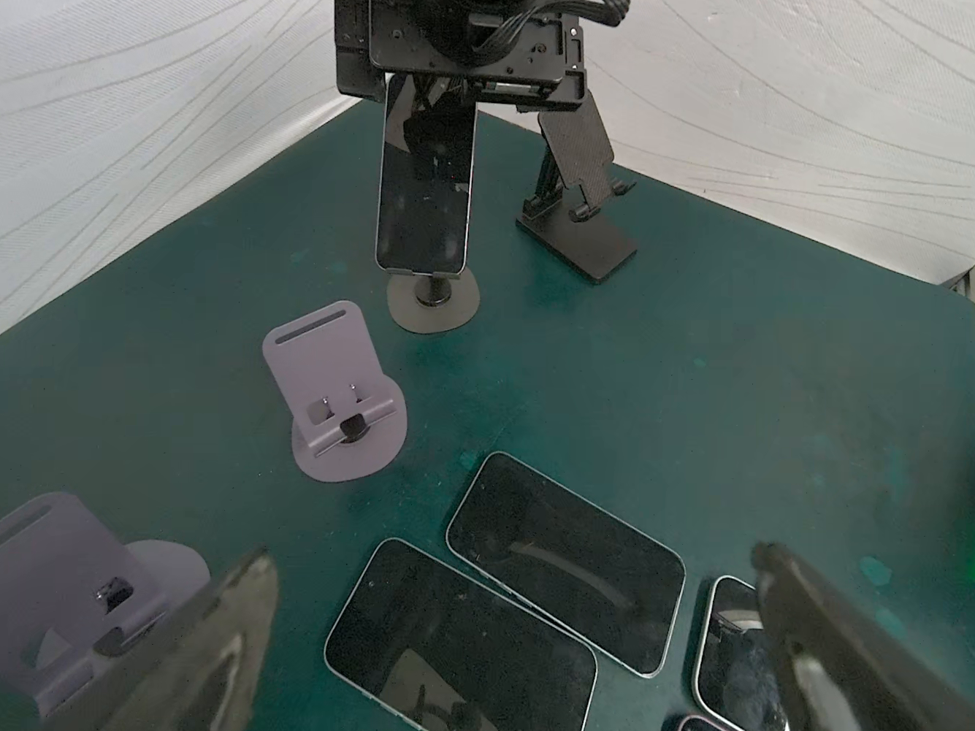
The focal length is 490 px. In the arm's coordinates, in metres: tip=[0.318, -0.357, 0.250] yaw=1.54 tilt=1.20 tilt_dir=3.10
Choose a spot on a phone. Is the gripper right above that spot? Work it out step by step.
Phone: pixel (583, 567)
Going straight down, the gripper lands at: (489, 705)
Gap right in the picture ≈ 0.059 m
Gap up in the picture ≈ 0.065 m
Picture right, in the arm's axes = (cos(yaw), sin(yaw)) = (cos(1.54), sin(1.54)) = (0.031, 1.000)
Picture up, in the arm's axes = (-sin(yaw), cos(yaw)) = (-1.000, 0.031)
Move = gap right * picture right + gap up * picture up = 0.059 * (0.031, 1.000) + 0.065 * (-1.000, 0.031) = (-0.063, 0.061) m
Target = tip + move = (0.318, -0.357) + (-0.063, 0.061) = (0.255, -0.296) m
Length of the move = sqrt((-0.063)^2 + 0.061^2) = 0.088 m
Lined up (within 0.02 m)? 0.088 >= 0.02, so no
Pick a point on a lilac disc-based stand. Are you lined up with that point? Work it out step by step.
Lilac disc-based stand: pixel (344, 400)
Going straight down, the gripper lands at: (489, 705)
Gap right in the picture ≈ -0.097 m
Gap up in the picture ≈ 0.142 m
Picture right, in the arm's axes = (cos(yaw), sin(yaw)) = (cos(1.54), sin(1.54)) = (0.031, 1.000)
Picture up, in the arm's axes = (-sin(yaw), cos(yaw)) = (-1.000, 0.031)
Move = gap right * picture right + gap up * picture up = -0.097 * (0.031, 1.000) + 0.142 * (-1.000, 0.031) = (-0.145, -0.093) m
Target = tip + move = (0.318, -0.357) + (-0.145, -0.093) = (0.173, -0.450) m
Length of the move = sqrt((-0.145)^2 + (-0.093)^2) = 0.172 m
Lined up (within 0.02 m)? 0.172 >= 0.02, so no
